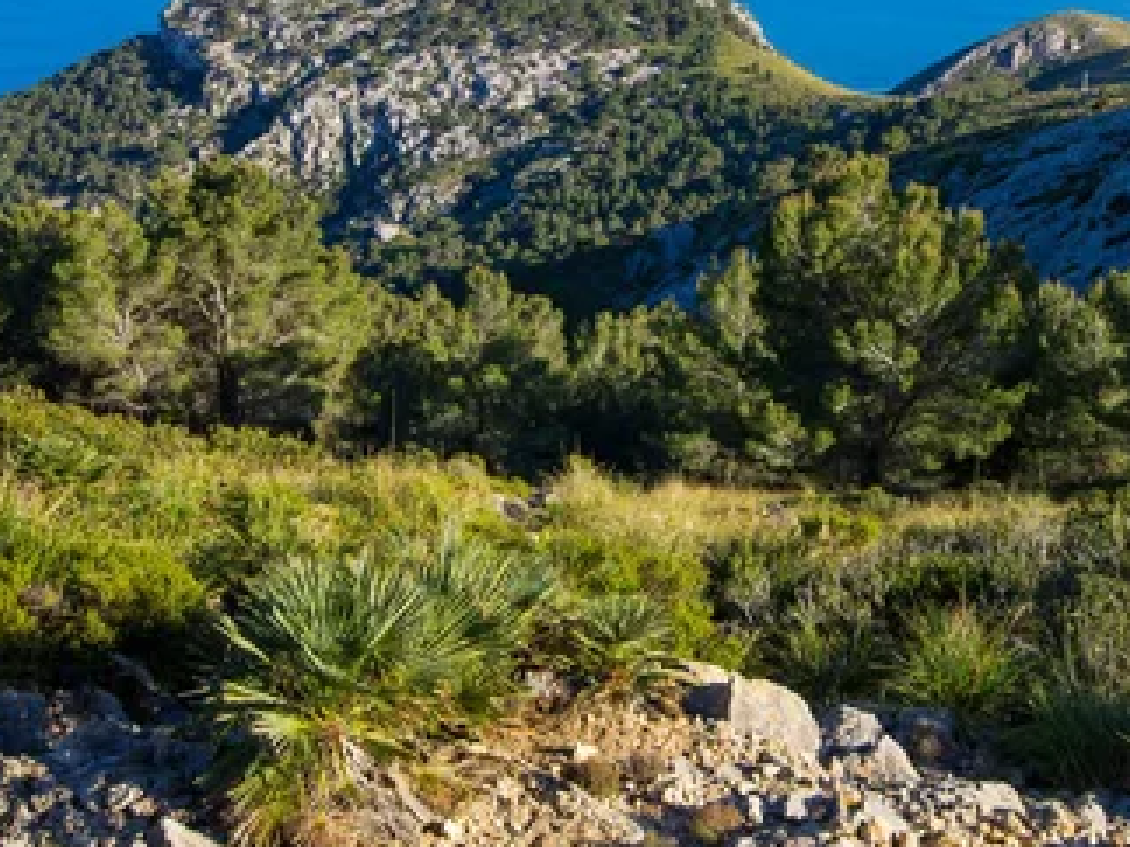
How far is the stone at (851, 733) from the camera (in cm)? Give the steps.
Opposite edges: (822, 731), (887, 731)
Real size ~ 33.7 cm
Apparent size = 887 - 822 = 65 px
Focal length ~ 1170 px
Distance = focal length * real size / apparent size = 1170 * 33.7 / 65 = 606.6 cm
